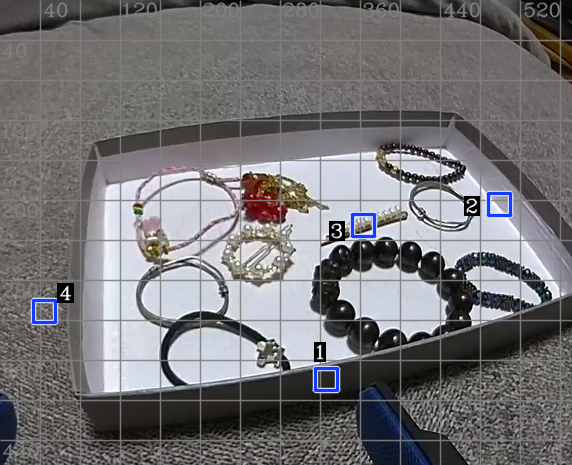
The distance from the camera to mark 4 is 0.201 meters.
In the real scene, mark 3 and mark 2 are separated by 0.125 meters, point to point.
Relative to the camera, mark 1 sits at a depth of 0.157 meters.
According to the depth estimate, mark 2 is 0.301 meters from the camera.
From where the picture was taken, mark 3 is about 0.265 meters away.
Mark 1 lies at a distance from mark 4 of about 0.154 meters.
